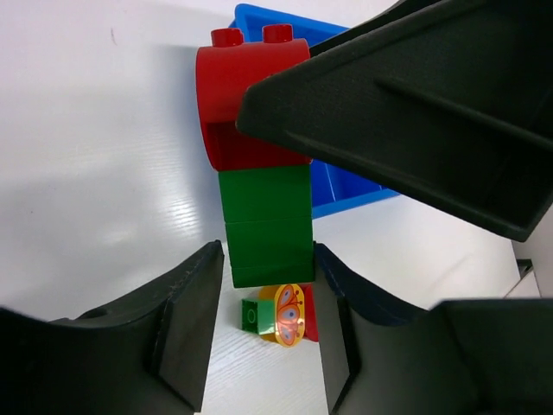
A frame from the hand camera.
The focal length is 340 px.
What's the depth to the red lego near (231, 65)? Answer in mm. 98 mm from the camera.
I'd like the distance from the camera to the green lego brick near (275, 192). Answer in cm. It's roughly 12.1 cm from the lens.
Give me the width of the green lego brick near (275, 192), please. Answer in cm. 1.9 cm, roughly.
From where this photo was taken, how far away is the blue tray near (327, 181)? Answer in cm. 36.2 cm, roughly.
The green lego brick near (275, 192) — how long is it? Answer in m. Looks like 0.032 m.
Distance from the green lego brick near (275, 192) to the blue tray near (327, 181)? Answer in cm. 24.8 cm or so.
